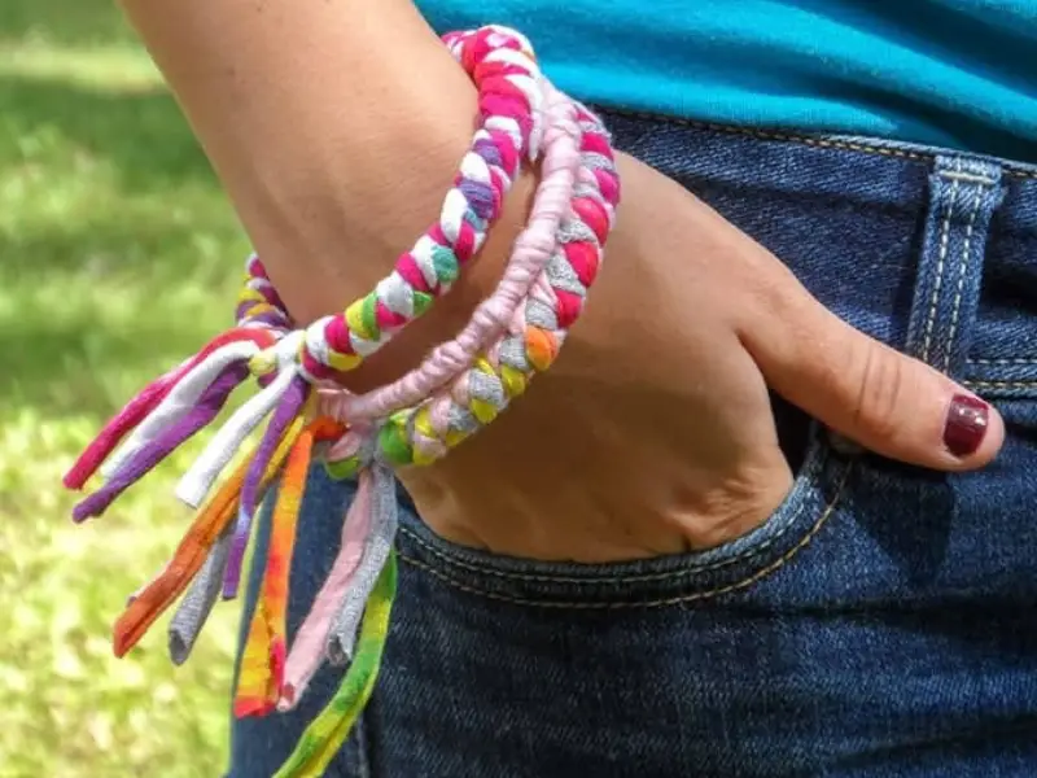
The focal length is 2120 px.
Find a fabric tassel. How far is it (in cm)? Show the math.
Pixel: (275, 591)
Edge pixels: (252, 713), (306, 428)
Apparent size = sqrt((306 - 252)^2 + (713 - 428)^2) = 290 px
Physical size ≈ 6.7 cm
Distance from the camera = focal length * physical size / apparent size = 2120 * 6.7 / 290 = 49.0 cm
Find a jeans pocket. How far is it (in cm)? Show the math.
Pixel: (651, 571)
Edge pixels: (406, 563), (826, 520)
Apparent size = sqrt((826 - 406)^2 + (563 - 520)^2) = 422 px
Physical size ≈ 10.7 cm
Distance from the camera = focal length * physical size / apparent size = 2120 * 10.7 / 422 = 53.8 cm
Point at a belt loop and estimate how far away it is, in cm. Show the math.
Pixel: (953, 258)
Edge pixels: (935, 365), (971, 157)
Apparent size = sqrt((971 - 935)^2 + (365 - 157)^2) = 211 px
Physical size ≈ 5.2 cm
Distance from the camera = focal length * physical size / apparent size = 2120 * 5.2 / 211 = 52.2 cm
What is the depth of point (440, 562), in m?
0.563
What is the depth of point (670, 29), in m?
0.525
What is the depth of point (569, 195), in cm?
47.8
